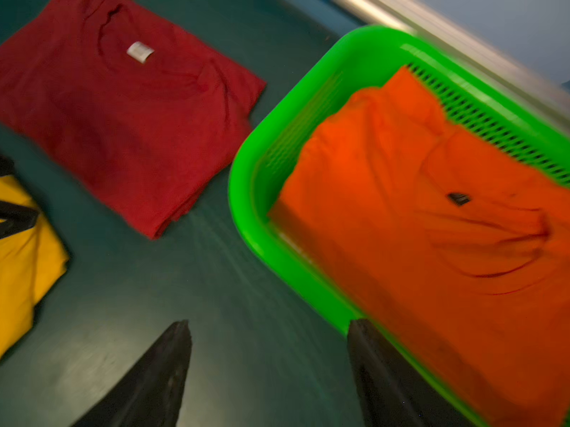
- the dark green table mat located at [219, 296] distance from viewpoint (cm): 25.6
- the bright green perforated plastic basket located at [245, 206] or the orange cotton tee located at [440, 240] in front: bright green perforated plastic basket
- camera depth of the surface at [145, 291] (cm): 24.2
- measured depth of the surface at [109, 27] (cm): 31.4
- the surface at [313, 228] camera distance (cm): 24.8
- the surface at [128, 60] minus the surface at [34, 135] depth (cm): 5.2
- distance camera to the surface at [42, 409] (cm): 20.2
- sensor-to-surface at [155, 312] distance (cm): 23.9
